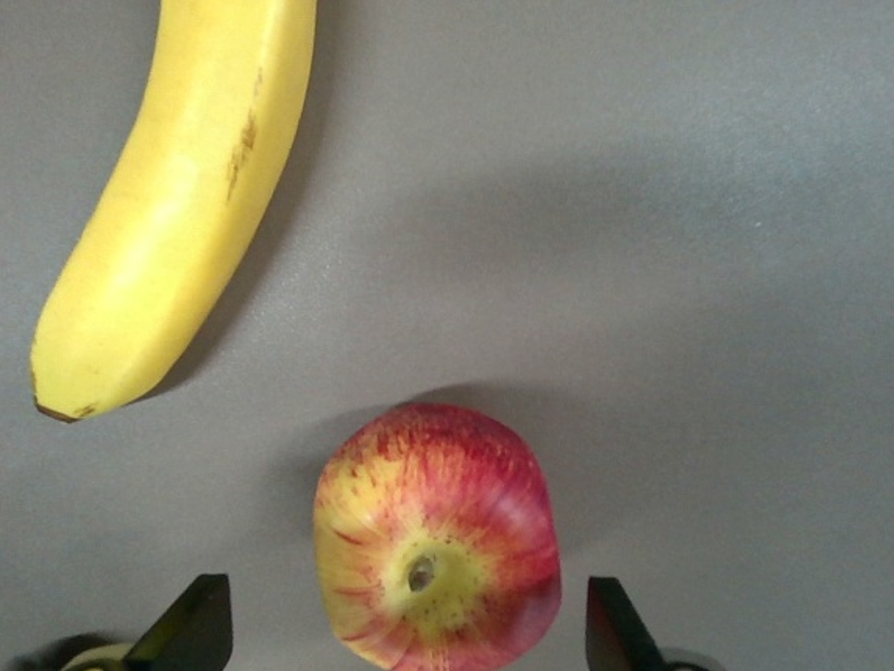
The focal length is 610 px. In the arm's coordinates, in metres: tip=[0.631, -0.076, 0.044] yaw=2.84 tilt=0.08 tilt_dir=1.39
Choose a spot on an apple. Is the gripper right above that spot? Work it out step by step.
Apple: pixel (437, 540)
Where the gripper would land: (408, 609)
Gap right in the image ≈ 0.009 m
Gap up in the image ≈ 0.026 m
Image right, in the arm's axes = (cos(yaw), sin(yaw)) = (cos(2.84), sin(2.84)) = (-0.955, 0.297)
Image up, in the arm's axes = (-sin(yaw), cos(yaw)) = (-0.297, -0.955)
Move = gap right × image right + gap up × image up = 0.009 × (-0.955, 0.297) + 0.026 × (-0.297, -0.955) = (-0.016, -0.022) m
Goal = tip + move = (0.631, -0.076) + (-0.016, -0.022) = (0.615, -0.098) m
Distance to move = √((-0.016)² + (-0.022)²) = 0.027 m
Lined up (within 0.02 m)? 0.027 ≥ 0.02, so no
